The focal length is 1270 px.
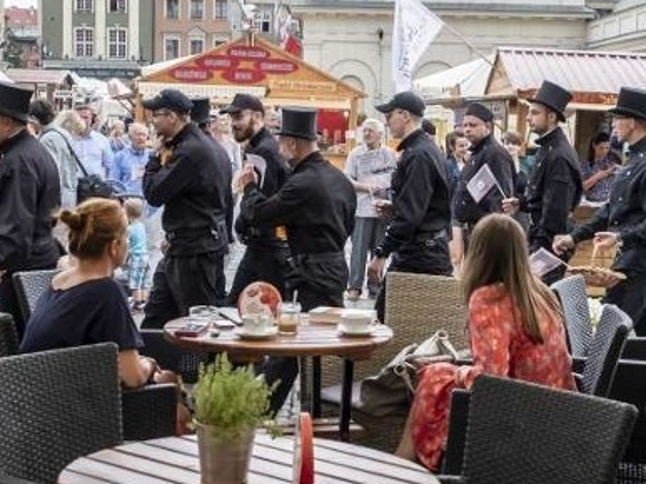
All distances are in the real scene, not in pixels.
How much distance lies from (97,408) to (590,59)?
17.7 m

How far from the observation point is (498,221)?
5041 mm

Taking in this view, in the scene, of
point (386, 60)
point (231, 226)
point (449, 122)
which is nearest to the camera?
point (231, 226)

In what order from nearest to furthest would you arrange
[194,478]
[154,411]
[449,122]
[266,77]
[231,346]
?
[194,478] → [154,411] → [231,346] → [266,77] → [449,122]

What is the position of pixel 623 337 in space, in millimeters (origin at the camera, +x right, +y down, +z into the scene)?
(1296, 414, 5428)

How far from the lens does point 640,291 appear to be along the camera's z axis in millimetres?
8021

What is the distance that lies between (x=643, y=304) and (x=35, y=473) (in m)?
4.94

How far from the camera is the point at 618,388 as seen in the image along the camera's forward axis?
6.10 metres

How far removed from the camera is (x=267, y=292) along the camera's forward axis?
643 cm

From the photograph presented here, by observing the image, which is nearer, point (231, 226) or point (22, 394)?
point (22, 394)

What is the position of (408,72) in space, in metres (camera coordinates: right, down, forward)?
(1.29, -2.57, 19.25)

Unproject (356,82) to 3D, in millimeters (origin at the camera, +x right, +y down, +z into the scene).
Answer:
(1163, -5514, 44021)

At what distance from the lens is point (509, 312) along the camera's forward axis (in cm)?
497

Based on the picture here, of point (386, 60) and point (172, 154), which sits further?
point (386, 60)

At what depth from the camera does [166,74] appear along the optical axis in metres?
21.0

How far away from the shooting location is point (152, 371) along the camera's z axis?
18.3 ft

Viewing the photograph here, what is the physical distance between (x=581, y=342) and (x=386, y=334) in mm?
1080

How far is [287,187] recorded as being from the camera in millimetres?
7885

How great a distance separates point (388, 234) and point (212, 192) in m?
1.58

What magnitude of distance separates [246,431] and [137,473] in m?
0.42

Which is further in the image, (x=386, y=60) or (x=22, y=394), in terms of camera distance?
(x=386, y=60)

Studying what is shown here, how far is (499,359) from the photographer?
4.92m

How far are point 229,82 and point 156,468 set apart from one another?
17172mm
